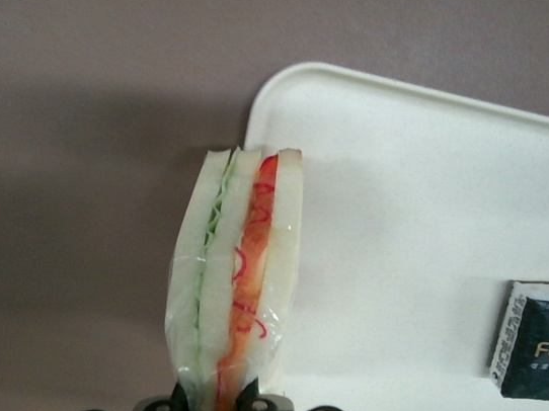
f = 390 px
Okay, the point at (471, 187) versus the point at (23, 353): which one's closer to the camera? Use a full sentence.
Comparing the point at (471, 187) and the point at (23, 353), the smaller distance from the camera belongs to the point at (471, 187).
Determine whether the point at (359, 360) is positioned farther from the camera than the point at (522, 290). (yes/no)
Yes
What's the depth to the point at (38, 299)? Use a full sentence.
Seen from the camera, the point at (38, 299) lies at a depth of 262 millimetres.
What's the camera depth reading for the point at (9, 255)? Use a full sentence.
The z-distance from the camera to the point at (9, 255) is 255 millimetres.
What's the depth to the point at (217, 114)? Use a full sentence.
The distance between the lens and the point at (217, 114) is 231 millimetres.
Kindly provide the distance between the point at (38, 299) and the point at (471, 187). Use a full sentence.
distance from the point at (38, 299) to the point at (471, 187) is roughly 289 millimetres
